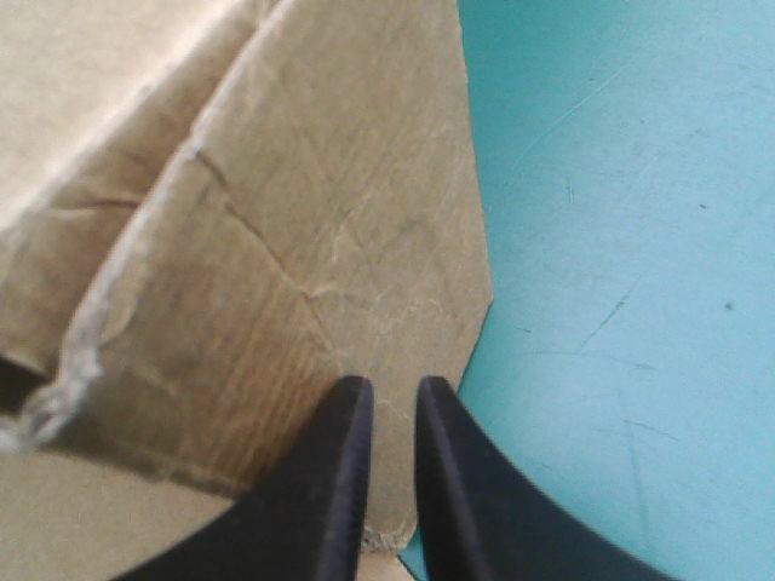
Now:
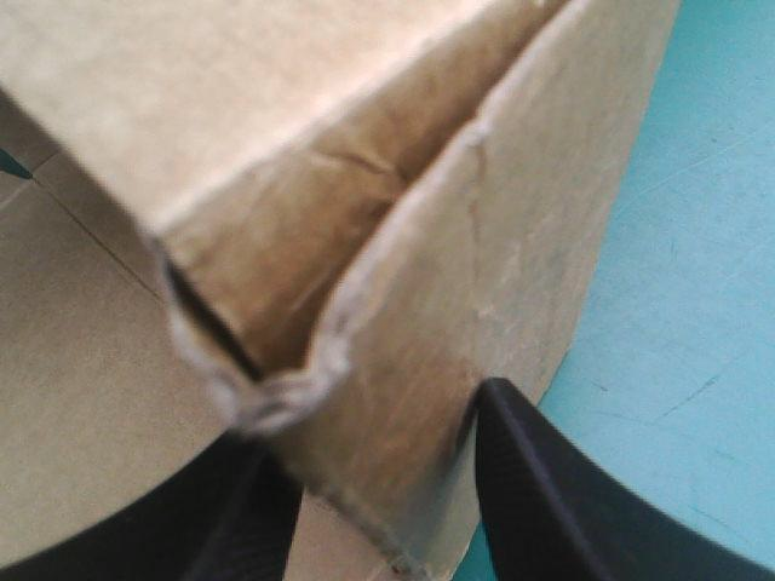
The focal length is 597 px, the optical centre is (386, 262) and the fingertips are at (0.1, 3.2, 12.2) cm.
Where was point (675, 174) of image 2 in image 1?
[561, 118]
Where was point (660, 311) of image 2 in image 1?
[566, 248]
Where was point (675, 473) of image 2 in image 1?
[602, 393]
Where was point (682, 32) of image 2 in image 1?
out of view
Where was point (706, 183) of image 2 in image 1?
[590, 120]
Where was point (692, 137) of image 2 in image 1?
[570, 80]
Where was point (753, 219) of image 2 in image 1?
[637, 145]
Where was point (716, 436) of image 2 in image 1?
[633, 351]
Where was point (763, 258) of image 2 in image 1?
[651, 179]
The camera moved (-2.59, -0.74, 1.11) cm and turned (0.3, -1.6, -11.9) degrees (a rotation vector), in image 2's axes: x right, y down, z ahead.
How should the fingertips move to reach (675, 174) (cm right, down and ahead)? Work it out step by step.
In image 1: (561, 118)
Lens distortion: small
With the camera's turn undone = (561, 118) rotated by (-0.3, 1.6, 11.9) degrees = (605, 161)
Disparity in x = 605 - 675 = -70 px
Pixels from centre = 605 - 386 = 219 px
Depth = (focal length · move right - pixels from centre · move ahead) / disparity = (597 · (-2.59) - 219 · 1.11) / (-70) = (-1546.23 - 243.09) / (-70) = -1789.32 / (-70) = 25.6 cm
Right of the camera = (x - centre x) · depth / focal length = (675 - 386) · 25.6 / 597 = 12.4 cm
Down from the camera = (y - centre y) · depth / focal length = (174 - 262) · 25.6 / 597 = -3.8 cm
From the fingertips = (right, down, depth) - fingertips = (12.4, -3.8, 25.6) - (0.1, 3.2, 12.2) = (12.3, -7.0, 13.4) cm
Between the fingers? no
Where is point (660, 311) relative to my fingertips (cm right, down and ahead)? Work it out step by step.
In image 1: (566, 248)
Lens distortion: small
With the camera's turn undone = (566, 248) rotated by (-0.3, 1.6, 11.9) degrees = (583, 290)
Disparity in x = 583 - 660 = -77 px
Pixels from centre = 583 - 386 = 197 px
Depth = (focal length · move right - pixels from centre · move ahead) / disparity = (597 · (-2.59) - 197 · 1.11) / (-77) = (-1546.23 - 218.67) / (-77) = -1764.9 / (-77) = 22.9 cm
Right of the camera = (x - centre x) · depth / focal length = (660 - 386) · 22.9 / 597 = 10.5 cm
Down from the camera = (y - centre y) · depth / focal length = (311 - 262) · 22.9 / 597 = 1.9 cm
From the fingertips = (right, down, depth) - fingertips = (10.5, 1.9, 22.9) - (0.1, 3.2, 12.2) = (10.4, -1.3, 10.7) cm
Between the fingers? no
